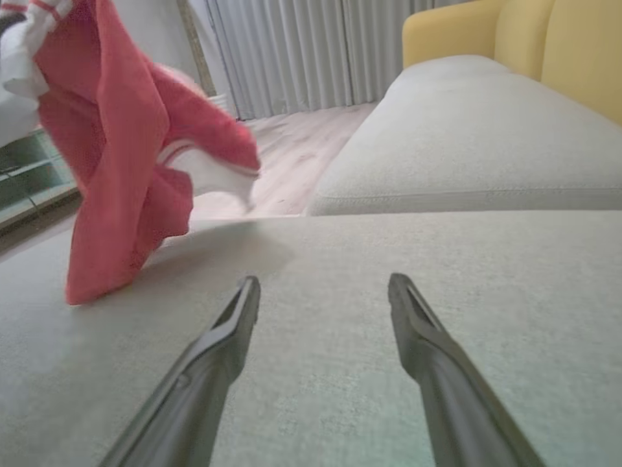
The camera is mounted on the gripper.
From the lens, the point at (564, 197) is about 410 mm away.
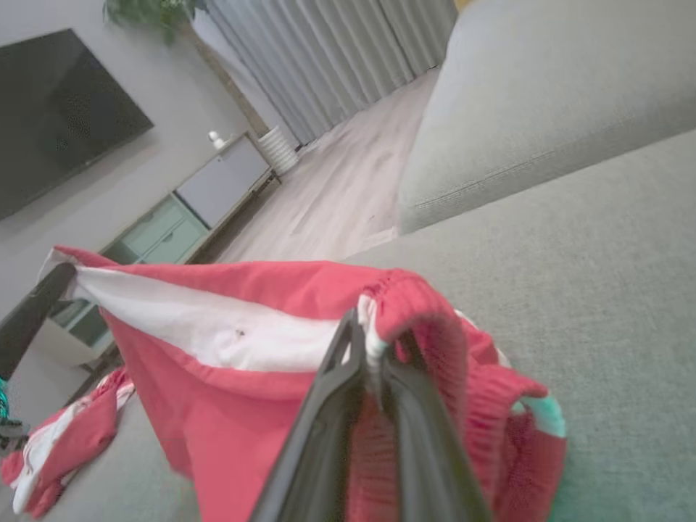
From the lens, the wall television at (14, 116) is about 1986 mm away.
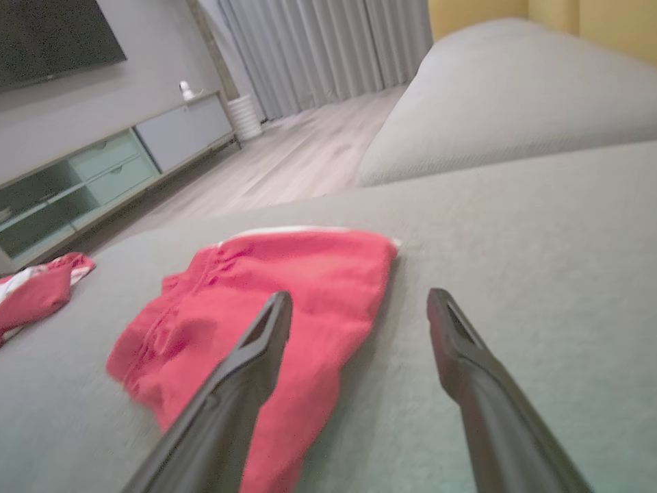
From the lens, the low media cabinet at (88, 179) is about 1960 mm away.
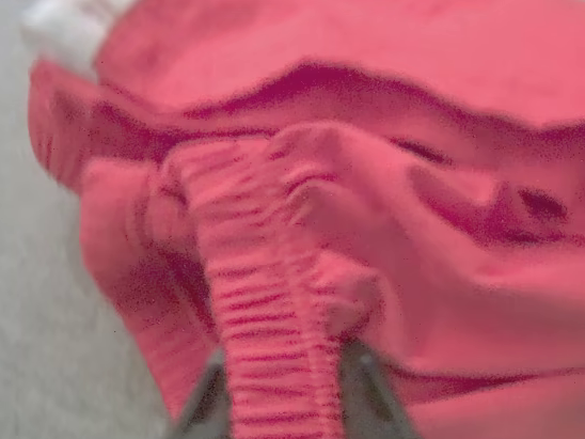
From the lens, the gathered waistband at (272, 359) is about 89 mm away.
